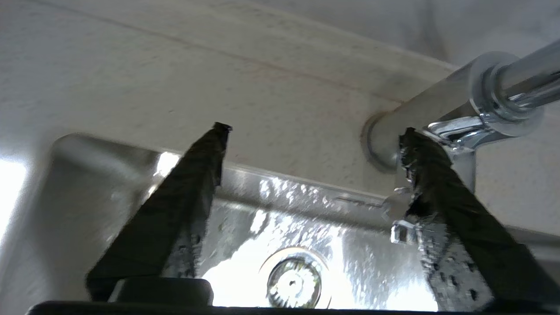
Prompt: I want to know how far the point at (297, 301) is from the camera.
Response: Somewhere near 15.9 in.

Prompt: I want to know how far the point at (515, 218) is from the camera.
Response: Somewhere near 10.1 in.

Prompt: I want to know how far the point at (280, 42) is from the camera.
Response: Somewhere near 8.5 in.

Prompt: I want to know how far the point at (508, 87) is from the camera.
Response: Somewhere near 5.0 in.

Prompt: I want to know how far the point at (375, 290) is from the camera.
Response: Somewhere near 16.6 in.

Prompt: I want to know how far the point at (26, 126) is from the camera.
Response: Somewhere near 7.4 in.

